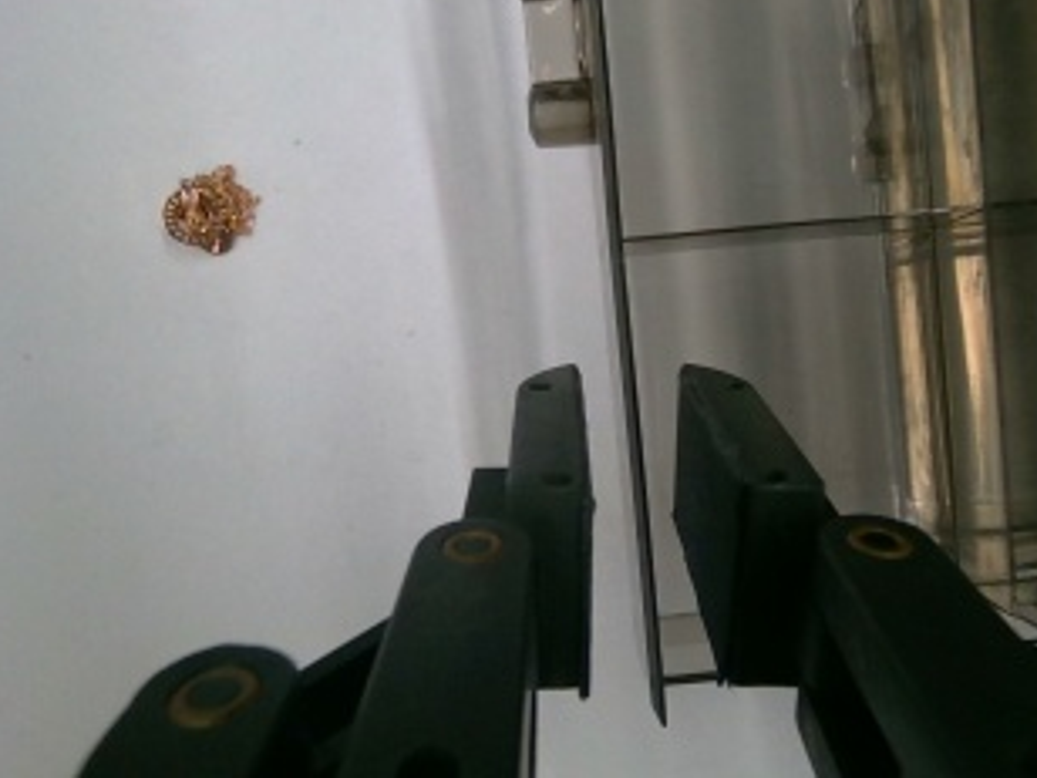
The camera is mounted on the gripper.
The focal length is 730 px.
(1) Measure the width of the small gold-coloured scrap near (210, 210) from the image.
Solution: about 0.7 in
